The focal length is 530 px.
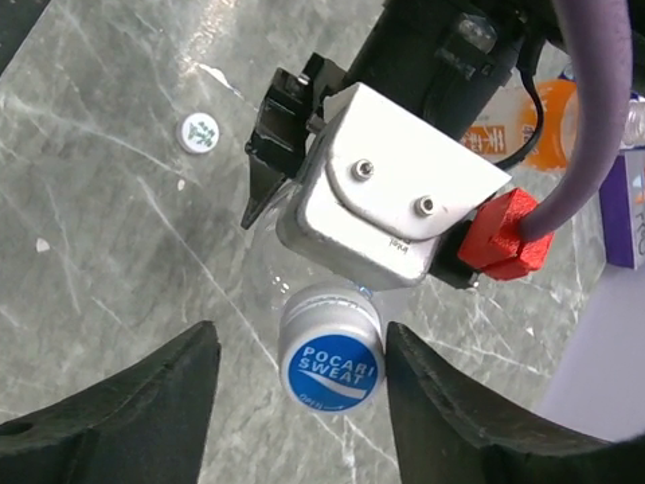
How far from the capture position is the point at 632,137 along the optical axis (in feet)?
1.12

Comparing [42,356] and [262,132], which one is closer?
[262,132]

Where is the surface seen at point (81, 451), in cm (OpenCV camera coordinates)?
(-3.0, 2.6, 6.3)

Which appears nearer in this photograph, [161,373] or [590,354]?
[161,373]

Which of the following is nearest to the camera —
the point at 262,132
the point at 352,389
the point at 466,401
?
the point at 466,401

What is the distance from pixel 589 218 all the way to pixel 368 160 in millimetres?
662

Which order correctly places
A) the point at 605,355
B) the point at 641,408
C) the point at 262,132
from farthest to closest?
the point at 605,355, the point at 641,408, the point at 262,132

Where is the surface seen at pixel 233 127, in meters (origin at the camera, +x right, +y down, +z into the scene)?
(-0.071, -0.090, 0.422)

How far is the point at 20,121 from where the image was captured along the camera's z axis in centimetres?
34.3

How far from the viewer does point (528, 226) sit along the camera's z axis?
0.413 feet

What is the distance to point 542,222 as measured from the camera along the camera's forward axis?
121mm

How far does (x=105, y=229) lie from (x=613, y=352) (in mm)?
647

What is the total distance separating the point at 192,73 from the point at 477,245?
32.3cm

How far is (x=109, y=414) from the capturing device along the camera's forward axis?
0.264 ft

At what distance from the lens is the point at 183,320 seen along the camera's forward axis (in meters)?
0.42

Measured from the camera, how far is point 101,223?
0.38 meters

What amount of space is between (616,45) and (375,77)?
0.467ft

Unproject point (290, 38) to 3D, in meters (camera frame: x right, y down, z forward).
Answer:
(-0.026, -0.166, 0.438)

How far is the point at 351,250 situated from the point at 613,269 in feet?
2.40

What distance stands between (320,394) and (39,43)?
0.32 metres

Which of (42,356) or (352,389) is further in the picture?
(42,356)

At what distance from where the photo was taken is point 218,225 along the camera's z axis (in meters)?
0.43

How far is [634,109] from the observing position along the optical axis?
33.7 cm
